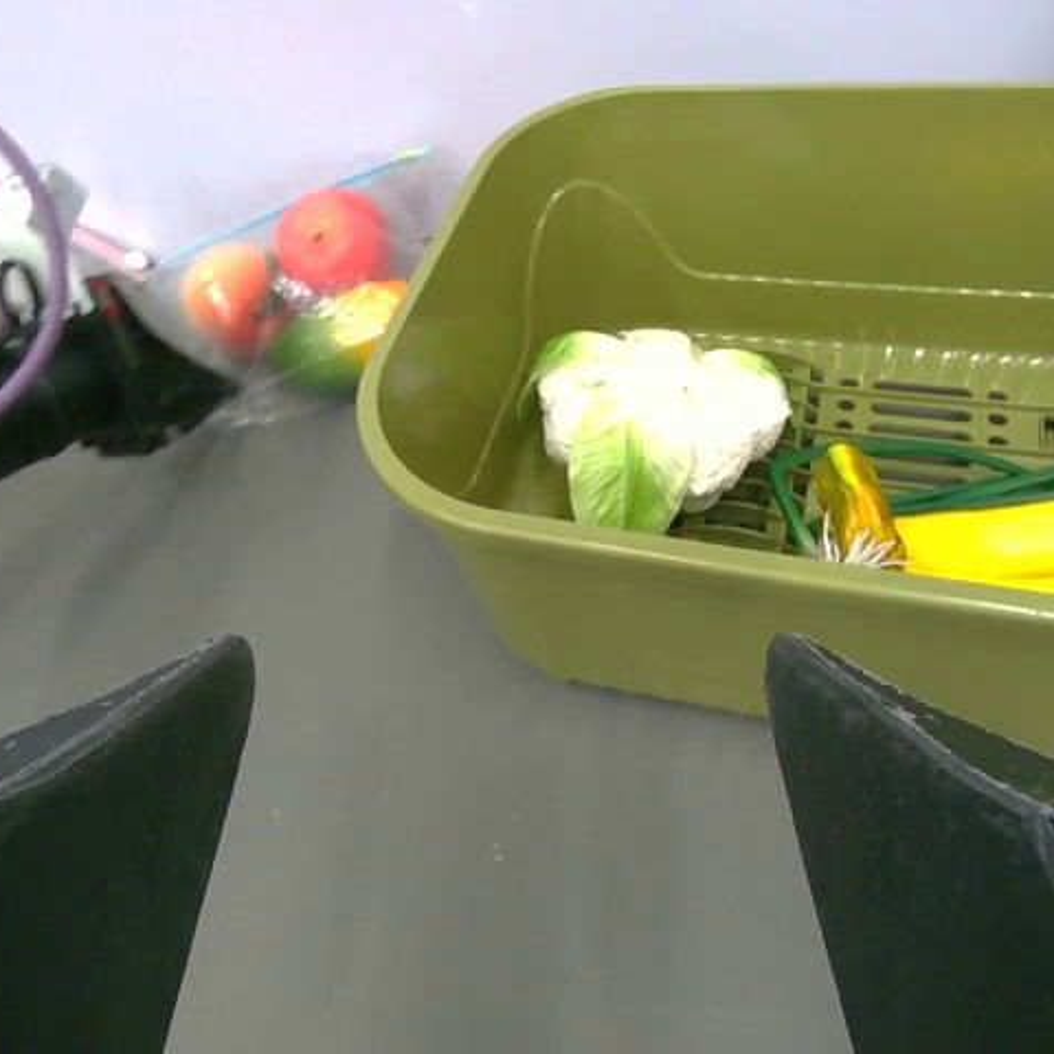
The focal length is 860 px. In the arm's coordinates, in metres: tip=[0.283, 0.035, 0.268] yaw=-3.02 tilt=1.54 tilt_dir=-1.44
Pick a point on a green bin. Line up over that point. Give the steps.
Green bin: at (705, 600)
Where the gripper would land: (618, 968)
Gap right in the picture ≈ 0.044 m
Gap up in the picture ≈ 0.083 m
Picture right, in the arm's axes = (cos(yaw), sin(yaw)) = (cos(-3.02), sin(-3.02)) = (-0.993, -0.121)
Picture up, in the arm's axes = (-sin(yaw), cos(yaw)) = (0.121, -0.993)
Move = gap right × picture right + gap up × picture up = 0.044 × (-0.993, -0.121) + 0.083 × (0.121, -0.993) = (-0.034, -0.088) m
Target = tip + move = (0.283, 0.035) + (-0.034, -0.088) = (0.249, -0.053) m
Length of the move = √((-0.034)² + (-0.088)²) = 0.094 m
Lined up before moving (within 0.02 m)? 0.094 ≥ 0.02, so no
